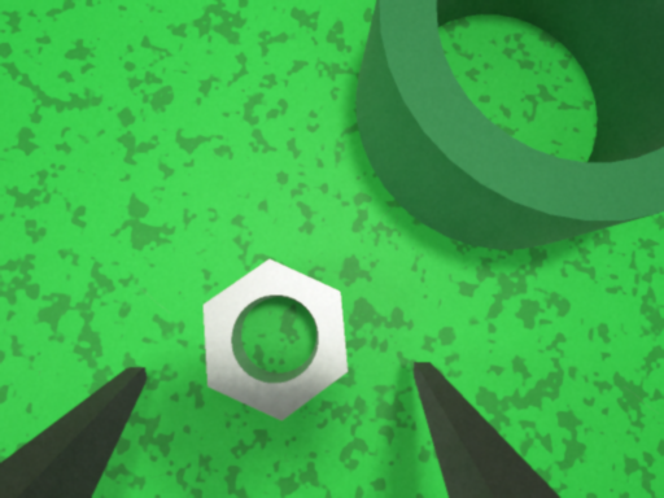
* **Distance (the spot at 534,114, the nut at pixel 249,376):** 0.135 m.
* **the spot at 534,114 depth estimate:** 0.157 m.
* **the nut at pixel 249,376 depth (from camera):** 0.117 m.
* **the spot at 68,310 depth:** 0.136 m.
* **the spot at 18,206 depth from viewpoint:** 0.140 m.
